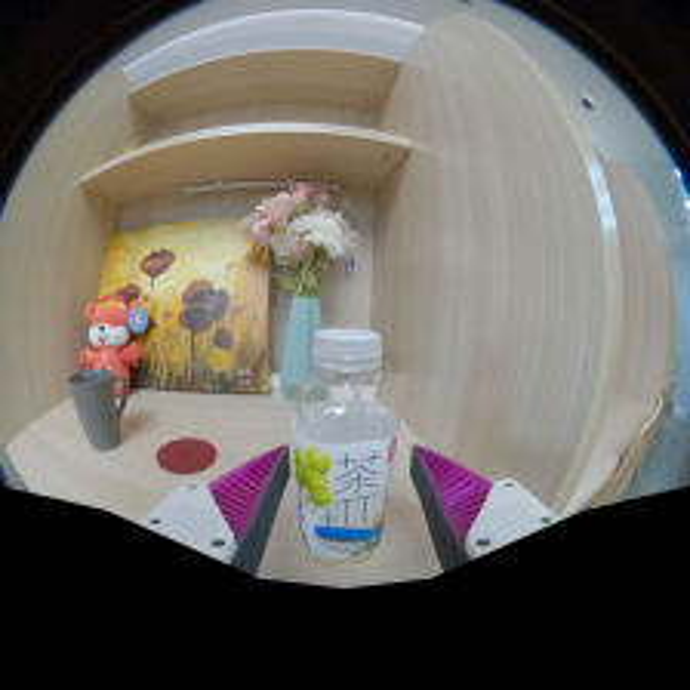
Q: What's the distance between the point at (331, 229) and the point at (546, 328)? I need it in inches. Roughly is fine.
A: approximately 16 inches
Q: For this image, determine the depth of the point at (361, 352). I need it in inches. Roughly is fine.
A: approximately 6 inches
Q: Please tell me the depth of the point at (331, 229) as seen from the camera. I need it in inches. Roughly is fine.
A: approximately 18 inches
